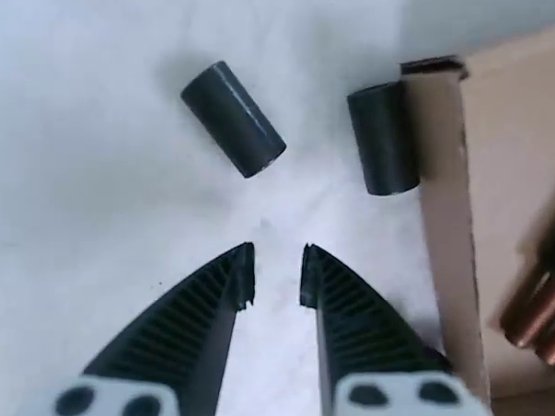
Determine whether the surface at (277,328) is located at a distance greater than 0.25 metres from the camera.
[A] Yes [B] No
B

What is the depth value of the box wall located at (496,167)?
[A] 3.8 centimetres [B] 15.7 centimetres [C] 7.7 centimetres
B

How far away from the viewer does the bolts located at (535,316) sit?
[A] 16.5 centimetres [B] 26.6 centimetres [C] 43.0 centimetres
A

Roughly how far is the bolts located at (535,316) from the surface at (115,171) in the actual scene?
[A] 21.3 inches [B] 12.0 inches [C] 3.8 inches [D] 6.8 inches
D

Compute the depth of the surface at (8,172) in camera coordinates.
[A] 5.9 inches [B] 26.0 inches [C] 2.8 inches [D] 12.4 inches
A

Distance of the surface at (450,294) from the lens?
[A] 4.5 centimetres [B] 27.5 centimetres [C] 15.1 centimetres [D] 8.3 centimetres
C

